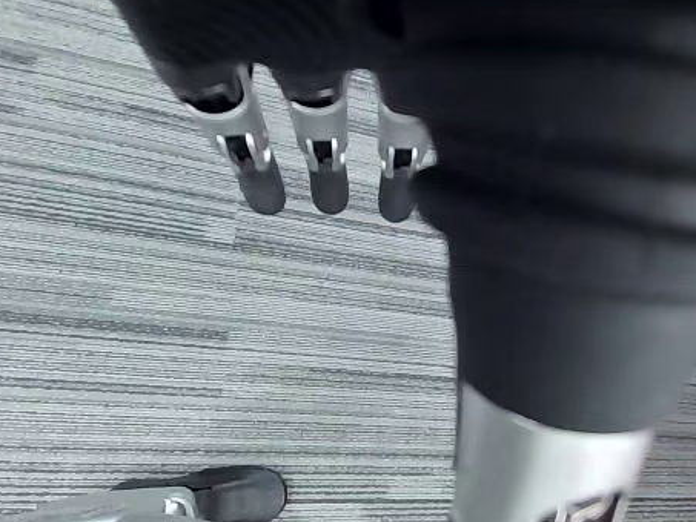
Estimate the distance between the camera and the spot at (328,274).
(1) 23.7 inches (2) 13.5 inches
1

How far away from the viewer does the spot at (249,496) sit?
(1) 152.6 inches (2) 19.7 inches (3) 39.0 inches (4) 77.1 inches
2

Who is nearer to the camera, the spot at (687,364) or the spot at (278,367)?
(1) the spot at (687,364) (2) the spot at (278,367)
1

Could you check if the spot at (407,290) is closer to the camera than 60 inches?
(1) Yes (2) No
1

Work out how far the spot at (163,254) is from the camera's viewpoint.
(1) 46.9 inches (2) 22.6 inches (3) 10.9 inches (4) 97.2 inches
2

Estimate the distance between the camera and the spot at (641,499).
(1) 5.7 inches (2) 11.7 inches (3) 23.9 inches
3

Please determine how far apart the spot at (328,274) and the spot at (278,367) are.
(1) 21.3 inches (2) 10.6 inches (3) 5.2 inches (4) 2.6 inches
3

